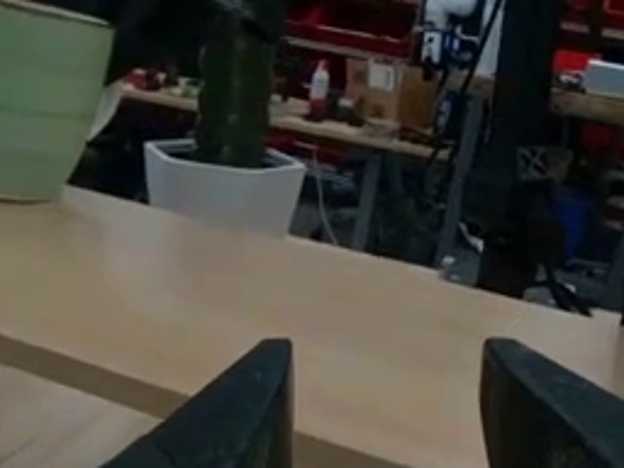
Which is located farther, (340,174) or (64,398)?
(340,174)

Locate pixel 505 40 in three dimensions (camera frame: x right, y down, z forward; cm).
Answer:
(17.6, -17.6, 71.5)

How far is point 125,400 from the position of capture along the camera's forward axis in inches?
10.48

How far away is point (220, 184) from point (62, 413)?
22.8cm

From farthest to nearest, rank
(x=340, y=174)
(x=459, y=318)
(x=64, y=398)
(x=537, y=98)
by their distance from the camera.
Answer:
(x=340, y=174) → (x=537, y=98) → (x=64, y=398) → (x=459, y=318)

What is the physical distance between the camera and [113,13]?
492 mm

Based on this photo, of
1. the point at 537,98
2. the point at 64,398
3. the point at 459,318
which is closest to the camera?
the point at 459,318

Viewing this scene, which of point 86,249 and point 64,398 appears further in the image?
point 64,398

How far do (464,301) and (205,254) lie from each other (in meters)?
0.131

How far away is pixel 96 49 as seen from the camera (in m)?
0.425

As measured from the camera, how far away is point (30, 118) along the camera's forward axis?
1.368 feet

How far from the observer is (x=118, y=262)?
364mm

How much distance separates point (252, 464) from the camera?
7.3 centimetres

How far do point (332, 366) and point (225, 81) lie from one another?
1.405 feet

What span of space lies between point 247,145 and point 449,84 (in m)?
2.276

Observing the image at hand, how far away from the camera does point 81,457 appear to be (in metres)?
0.462

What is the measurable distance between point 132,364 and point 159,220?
17.8 centimetres

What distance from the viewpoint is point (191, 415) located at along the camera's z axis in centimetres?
8.1

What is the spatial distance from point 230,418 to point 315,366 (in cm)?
21.6

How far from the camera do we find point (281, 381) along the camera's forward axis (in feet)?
0.296

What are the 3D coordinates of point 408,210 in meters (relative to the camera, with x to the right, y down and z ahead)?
(0.389, -0.093, 3.188)

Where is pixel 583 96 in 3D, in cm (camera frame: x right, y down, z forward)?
(98.1, -49.7, 283.1)
